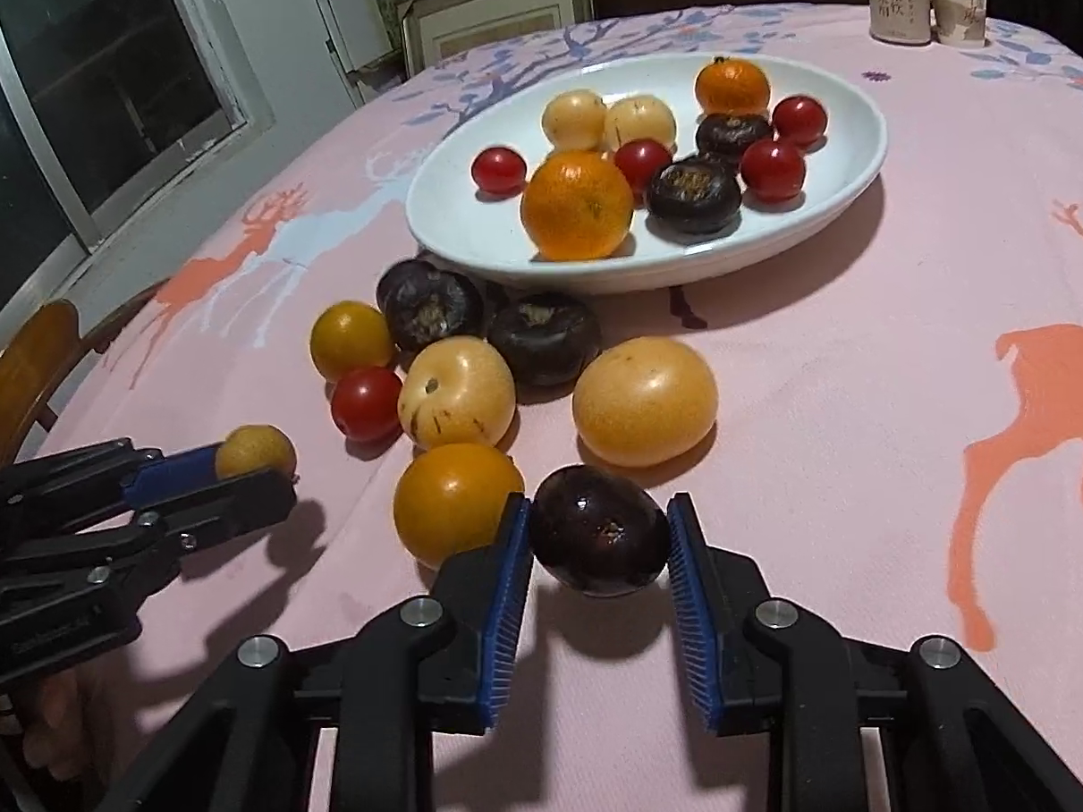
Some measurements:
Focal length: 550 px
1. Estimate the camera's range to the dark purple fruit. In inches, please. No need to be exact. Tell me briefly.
4 inches.
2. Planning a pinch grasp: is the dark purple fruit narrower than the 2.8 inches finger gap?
Yes
